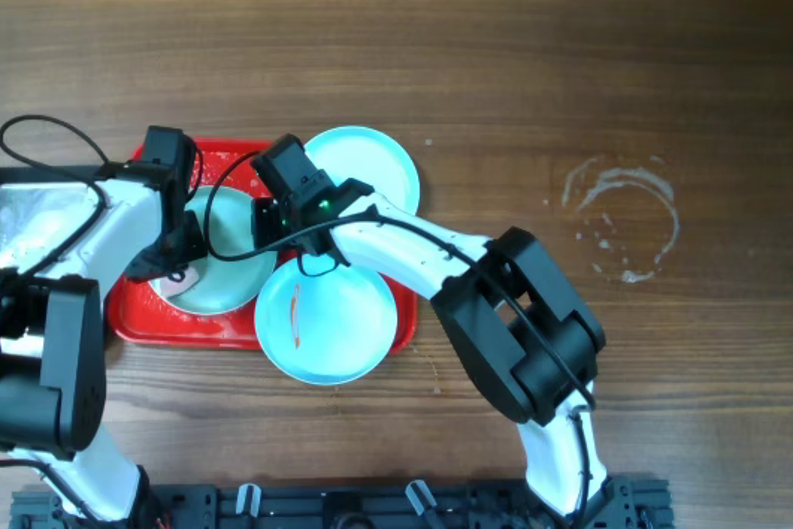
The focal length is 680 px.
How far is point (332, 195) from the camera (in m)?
0.70
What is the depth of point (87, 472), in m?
0.57
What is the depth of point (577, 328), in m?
0.52
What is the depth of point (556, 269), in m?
0.51
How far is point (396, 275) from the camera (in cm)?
61.5
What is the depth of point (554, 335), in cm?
51.5
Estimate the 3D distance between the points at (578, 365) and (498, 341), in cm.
7.4
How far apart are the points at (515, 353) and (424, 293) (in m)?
0.10
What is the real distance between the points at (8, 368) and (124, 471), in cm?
22.6
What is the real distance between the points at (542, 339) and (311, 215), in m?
0.27
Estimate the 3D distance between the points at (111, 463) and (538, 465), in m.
0.40
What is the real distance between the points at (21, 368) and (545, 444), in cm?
42.4
